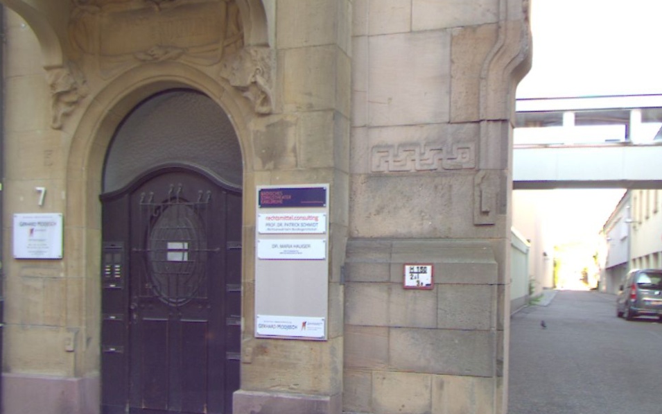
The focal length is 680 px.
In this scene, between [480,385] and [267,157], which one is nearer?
[480,385]

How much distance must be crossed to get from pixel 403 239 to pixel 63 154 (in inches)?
126

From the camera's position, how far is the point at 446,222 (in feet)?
18.0

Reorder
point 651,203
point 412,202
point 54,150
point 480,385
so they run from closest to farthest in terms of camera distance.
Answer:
point 480,385
point 412,202
point 54,150
point 651,203

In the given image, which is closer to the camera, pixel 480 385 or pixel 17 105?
pixel 480 385

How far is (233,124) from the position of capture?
5.79 m

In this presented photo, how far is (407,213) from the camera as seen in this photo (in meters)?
5.60

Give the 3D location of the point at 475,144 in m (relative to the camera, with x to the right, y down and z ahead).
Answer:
(1.14, -0.46, 5.44)

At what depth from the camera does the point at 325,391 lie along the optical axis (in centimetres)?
546

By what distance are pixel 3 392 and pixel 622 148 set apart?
68.3 feet

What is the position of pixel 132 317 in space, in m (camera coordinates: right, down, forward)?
(-1.85, 0.99, 6.30)

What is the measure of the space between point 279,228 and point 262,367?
110 centimetres

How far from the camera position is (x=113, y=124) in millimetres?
6628

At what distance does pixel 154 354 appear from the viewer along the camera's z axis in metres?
6.22

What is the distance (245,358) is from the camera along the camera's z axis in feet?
18.2

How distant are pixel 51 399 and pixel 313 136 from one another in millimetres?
3297

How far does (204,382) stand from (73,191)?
2067 mm

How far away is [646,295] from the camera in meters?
22.8

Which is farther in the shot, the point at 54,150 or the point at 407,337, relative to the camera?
the point at 54,150

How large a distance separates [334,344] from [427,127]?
6.13 ft

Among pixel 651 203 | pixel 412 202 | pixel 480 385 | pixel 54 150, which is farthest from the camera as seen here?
pixel 651 203

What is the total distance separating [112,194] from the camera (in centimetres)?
649

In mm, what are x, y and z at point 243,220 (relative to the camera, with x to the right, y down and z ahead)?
(-720, 114, 5699)
